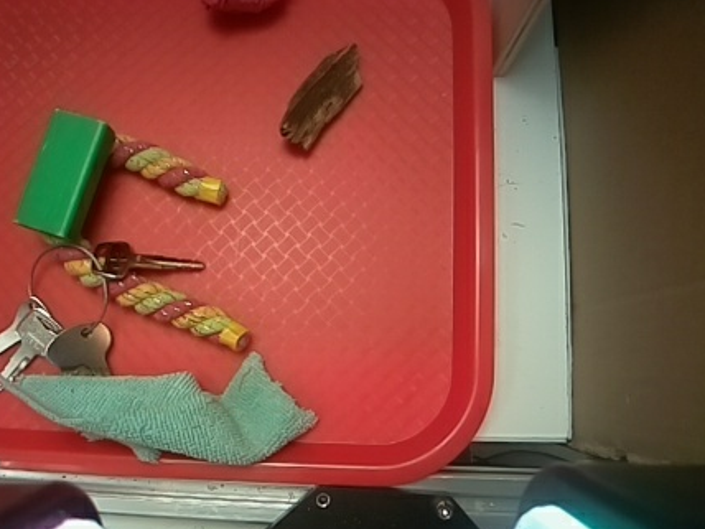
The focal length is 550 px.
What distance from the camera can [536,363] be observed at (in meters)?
0.298

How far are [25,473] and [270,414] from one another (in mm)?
133

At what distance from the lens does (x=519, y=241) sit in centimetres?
30.9

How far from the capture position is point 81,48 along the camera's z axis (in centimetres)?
30.5

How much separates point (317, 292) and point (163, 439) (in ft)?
0.355

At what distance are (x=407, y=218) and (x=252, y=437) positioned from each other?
0.466ft

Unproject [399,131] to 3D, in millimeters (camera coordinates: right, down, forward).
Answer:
(26, -74, 312)

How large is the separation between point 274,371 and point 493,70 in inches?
8.16

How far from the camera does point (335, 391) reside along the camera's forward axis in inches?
11.08

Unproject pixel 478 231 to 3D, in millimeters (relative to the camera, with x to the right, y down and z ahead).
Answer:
(66, -17, 293)

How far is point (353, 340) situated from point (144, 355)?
0.111m

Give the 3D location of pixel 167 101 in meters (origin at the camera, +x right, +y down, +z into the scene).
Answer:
(-0.103, -0.092, 0.303)

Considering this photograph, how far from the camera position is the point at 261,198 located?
0.297 m

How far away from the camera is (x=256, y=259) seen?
290 mm

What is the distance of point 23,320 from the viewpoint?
27.2cm

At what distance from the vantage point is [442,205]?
1.006ft

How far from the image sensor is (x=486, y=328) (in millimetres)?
285

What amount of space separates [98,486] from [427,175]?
0.245 m
